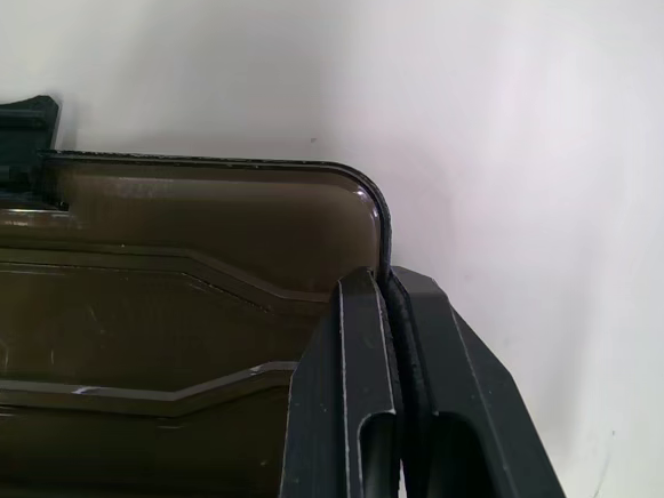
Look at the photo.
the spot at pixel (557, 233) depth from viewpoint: 11.2 cm
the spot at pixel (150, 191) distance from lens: 10.5 cm
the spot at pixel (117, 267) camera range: 10.7 cm
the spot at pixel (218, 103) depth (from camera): 12.3 cm
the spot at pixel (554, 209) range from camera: 11.3 cm
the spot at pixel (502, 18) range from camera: 12.0 cm
